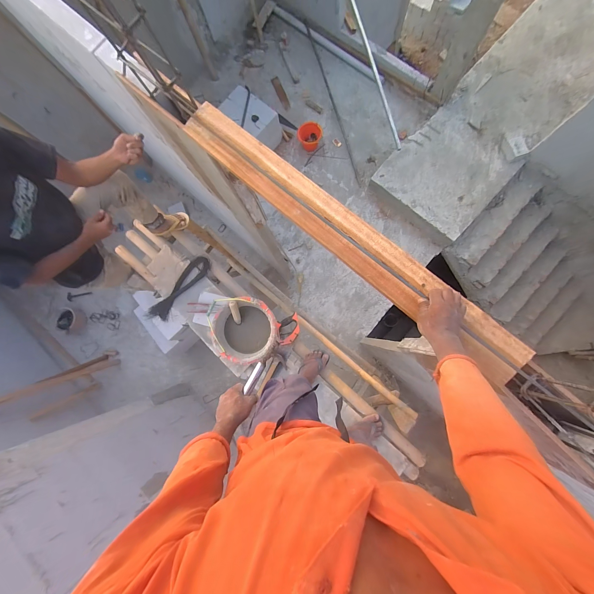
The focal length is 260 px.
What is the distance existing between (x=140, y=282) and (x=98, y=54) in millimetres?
973

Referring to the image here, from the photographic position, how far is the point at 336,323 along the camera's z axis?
2.685 m

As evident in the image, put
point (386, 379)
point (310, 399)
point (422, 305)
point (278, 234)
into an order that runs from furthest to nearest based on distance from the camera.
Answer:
1. point (278, 234)
2. point (386, 379)
3. point (310, 399)
4. point (422, 305)

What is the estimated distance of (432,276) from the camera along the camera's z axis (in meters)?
0.600

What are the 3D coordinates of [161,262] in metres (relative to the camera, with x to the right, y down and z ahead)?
(-0.751, -0.193, 1.414)

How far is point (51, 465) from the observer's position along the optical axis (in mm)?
1361

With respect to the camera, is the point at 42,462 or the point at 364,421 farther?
the point at 42,462

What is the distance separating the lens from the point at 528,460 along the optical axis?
293mm

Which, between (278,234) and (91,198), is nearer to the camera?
(91,198)

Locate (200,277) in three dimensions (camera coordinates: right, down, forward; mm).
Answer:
(-521, -107, 1377)

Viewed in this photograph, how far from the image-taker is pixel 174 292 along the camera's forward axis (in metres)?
1.378

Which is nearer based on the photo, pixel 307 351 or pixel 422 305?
pixel 422 305

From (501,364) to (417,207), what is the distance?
2410 mm

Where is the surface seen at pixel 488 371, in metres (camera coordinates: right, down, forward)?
(0.433, 0.168, 0.580)

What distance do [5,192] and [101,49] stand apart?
1.886ft

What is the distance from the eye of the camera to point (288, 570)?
157 mm

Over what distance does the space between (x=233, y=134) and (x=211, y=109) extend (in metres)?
0.116

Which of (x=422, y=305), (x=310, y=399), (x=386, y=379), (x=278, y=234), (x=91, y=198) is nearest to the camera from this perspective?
(x=422, y=305)

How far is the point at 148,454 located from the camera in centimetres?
179.1

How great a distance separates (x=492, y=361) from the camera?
56.4cm

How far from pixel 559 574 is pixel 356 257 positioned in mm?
541

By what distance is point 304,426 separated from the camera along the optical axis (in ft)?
1.807

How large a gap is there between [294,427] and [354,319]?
86.96 inches
